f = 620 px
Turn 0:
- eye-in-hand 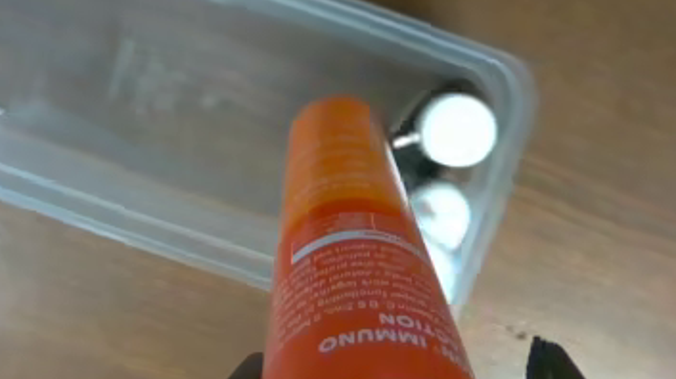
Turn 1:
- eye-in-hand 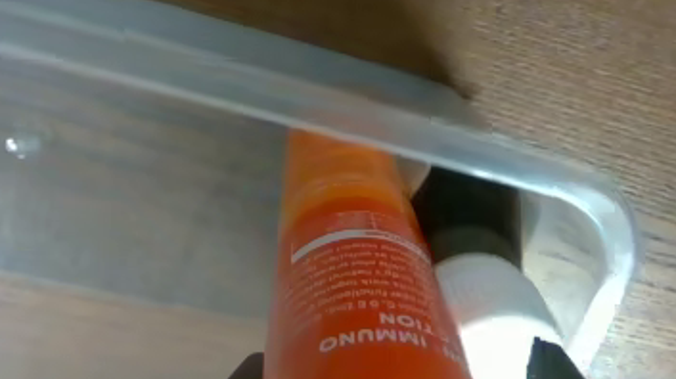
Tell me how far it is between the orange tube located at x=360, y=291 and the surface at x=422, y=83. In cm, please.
13.6
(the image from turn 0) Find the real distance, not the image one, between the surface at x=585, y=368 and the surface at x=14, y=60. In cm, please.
39.6
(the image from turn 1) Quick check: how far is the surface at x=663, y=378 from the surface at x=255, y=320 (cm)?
18.0
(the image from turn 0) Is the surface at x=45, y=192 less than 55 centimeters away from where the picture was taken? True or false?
true
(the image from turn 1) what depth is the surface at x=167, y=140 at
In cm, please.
21.9
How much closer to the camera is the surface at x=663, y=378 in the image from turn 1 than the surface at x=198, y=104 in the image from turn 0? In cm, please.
10.6
